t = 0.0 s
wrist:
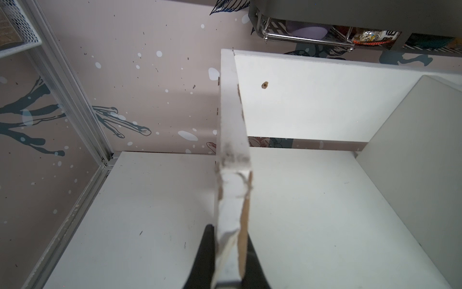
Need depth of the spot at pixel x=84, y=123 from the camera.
It's 0.44 meters away.
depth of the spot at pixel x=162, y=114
Depth: 0.47 meters.
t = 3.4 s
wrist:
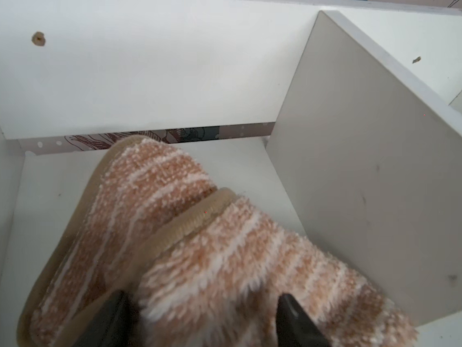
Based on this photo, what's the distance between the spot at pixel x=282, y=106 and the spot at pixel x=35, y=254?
That's roughly 0.18 meters.
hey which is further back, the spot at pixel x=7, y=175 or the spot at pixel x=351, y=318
The spot at pixel x=7, y=175 is further.
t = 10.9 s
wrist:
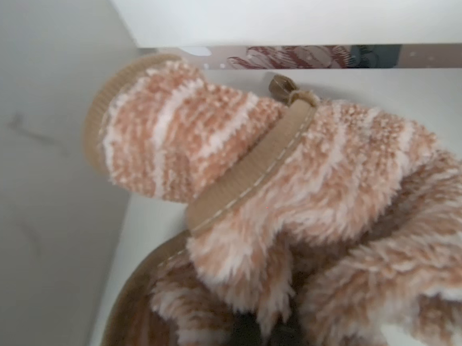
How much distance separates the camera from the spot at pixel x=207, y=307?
Close to 0.09 meters.
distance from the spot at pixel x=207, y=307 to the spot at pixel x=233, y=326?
They're about 0.01 meters apart.
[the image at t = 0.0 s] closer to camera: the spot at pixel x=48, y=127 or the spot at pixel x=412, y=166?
The spot at pixel x=412, y=166 is closer to the camera.
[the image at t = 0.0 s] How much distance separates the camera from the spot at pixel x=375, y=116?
Approximately 0.17 meters.
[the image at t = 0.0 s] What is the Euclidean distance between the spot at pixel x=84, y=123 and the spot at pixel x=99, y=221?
Straight line: 0.25 meters.
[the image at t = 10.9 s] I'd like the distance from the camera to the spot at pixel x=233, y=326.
Approximately 0.09 meters.
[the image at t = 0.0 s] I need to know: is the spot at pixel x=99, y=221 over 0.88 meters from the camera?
no
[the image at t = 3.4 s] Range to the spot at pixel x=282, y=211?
Approximately 0.20 meters.
